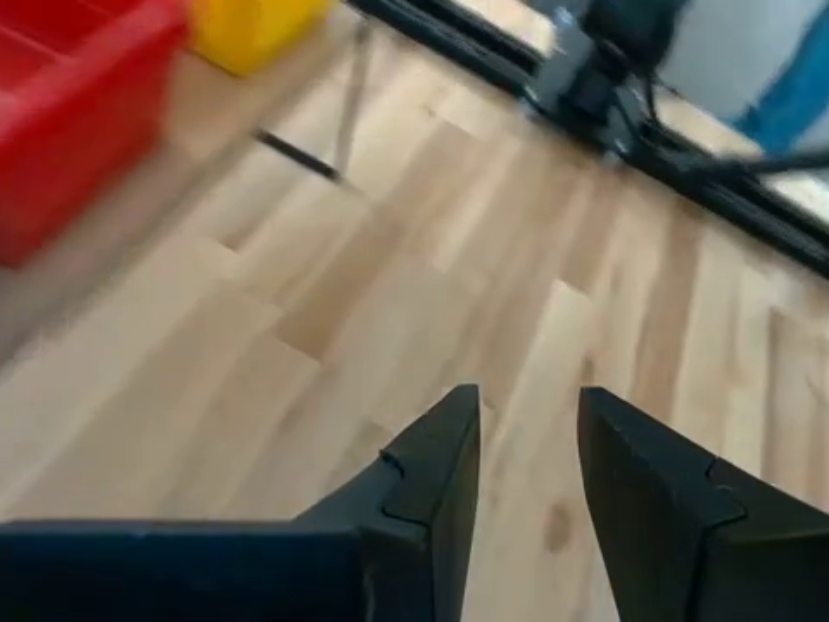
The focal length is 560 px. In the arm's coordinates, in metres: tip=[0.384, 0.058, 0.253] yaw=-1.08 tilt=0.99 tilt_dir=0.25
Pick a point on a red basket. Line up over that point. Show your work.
Red basket: at (52, 94)
Going straight down, the gripper lands at: (349, 599)
Error right in the image ~ -0.134 m
Error up in the image ~ 0.102 m
Image right, in the arm's axes = (cos(yaw), sin(yaw)) = (cos(-1.08), sin(-1.08)) = (0.471, -0.882)
Image up, in the arm's axes = (-sin(yaw), cos(yaw)) = (0.882, 0.471)
Move = error right * image right + error up * image up = -0.134 * (0.471, -0.882) + 0.102 * (0.882, 0.471) = (0.027, 0.166) m
Goal = tip + move = (0.384, 0.058) + (0.027, 0.166) = (0.411, 0.224) m
Distance to move = sqrt(0.027**2 + 0.166**2) = 0.168 m
Lined up already (within 0.02 m)? 0.168 >= 0.02, so no
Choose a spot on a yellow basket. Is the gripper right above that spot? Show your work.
Yellow basket: at (247, 28)
Going straight down, the gripper lands at: (349, 599)
Error right in the image ~ -0.105 m
Error up in the image ~ 0.219 m
Image right, in the arm's axes = (cos(yaw), sin(yaw)) = (cos(-1.08), sin(-1.08)) = (0.471, -0.882)
Image up, in the arm's axes = (-sin(yaw), cos(yaw)) = (0.882, 0.471)
Move = error right * image right + error up * image up = -0.105 * (0.471, -0.882) + 0.219 * (0.882, 0.471) = (0.144, 0.196) m
Goal = tip + move = (0.384, 0.058) + (0.144, 0.196) = (0.528, 0.254) m
Distance to move = sqrt(0.144**2 + 0.196**2) = 0.243 m
Lined up (within 0.02 m)? 0.243 >= 0.02, so no
